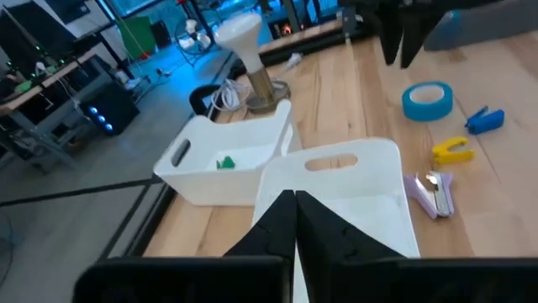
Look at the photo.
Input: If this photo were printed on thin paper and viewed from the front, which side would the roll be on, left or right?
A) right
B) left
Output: A) right
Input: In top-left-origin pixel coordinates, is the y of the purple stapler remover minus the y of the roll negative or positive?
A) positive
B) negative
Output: A) positive
